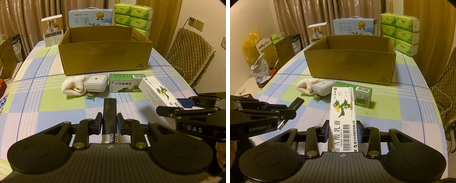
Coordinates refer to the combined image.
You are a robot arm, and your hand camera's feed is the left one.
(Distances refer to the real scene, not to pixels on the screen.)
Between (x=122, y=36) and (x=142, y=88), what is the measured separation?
40.9 cm

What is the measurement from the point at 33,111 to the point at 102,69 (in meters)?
0.285

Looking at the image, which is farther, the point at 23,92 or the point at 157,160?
the point at 23,92

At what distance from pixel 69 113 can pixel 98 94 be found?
4.30 inches

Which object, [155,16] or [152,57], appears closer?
[152,57]

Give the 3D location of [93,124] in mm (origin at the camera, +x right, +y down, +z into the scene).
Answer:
(-18, 37, 107)

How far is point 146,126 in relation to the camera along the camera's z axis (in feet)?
0.307

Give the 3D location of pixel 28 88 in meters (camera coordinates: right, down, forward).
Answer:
(-0.314, -0.004, 0.318)

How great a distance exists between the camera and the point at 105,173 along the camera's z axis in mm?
39

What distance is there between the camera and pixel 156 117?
0.921ft

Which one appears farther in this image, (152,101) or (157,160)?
(152,101)

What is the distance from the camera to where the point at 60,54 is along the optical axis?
30.8cm

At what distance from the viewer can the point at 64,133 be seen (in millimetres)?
72

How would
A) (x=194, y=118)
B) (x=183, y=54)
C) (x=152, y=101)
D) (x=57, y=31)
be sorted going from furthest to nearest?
(x=183, y=54)
(x=57, y=31)
(x=152, y=101)
(x=194, y=118)

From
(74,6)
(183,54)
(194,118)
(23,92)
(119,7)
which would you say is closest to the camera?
(194,118)

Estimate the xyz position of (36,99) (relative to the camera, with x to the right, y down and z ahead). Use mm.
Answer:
(-247, 31, 292)

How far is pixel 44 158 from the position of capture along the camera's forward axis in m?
0.041

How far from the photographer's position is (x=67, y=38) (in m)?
0.377

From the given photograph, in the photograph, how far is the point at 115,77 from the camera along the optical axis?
12.02 inches

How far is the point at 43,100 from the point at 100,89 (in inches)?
7.57

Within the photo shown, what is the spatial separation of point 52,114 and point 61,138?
239mm

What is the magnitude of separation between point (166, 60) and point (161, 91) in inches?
37.16

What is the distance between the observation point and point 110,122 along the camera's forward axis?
148 millimetres
